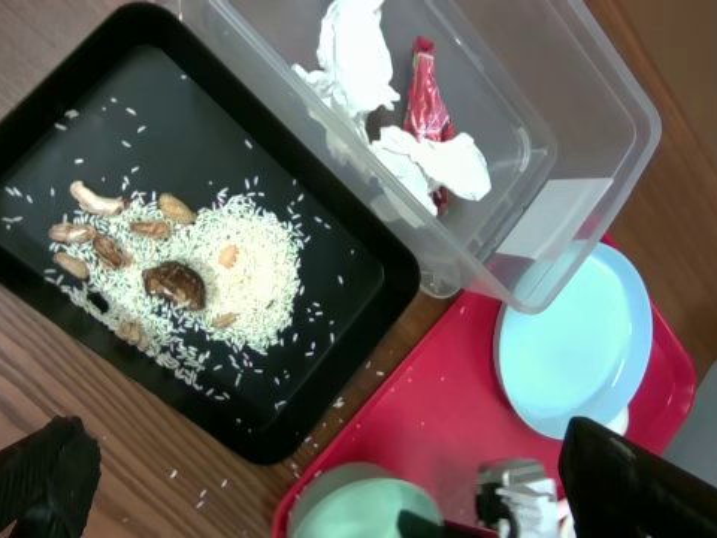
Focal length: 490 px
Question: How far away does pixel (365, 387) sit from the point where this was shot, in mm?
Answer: 396 millimeters.

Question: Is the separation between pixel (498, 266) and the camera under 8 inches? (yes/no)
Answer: No.

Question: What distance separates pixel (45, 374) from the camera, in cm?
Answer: 30.4 centimeters.

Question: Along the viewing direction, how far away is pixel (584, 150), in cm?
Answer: 40.4 centimeters.

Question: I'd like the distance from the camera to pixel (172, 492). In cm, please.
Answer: 34.1 centimeters.

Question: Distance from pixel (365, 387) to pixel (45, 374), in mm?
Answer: 231 millimeters.

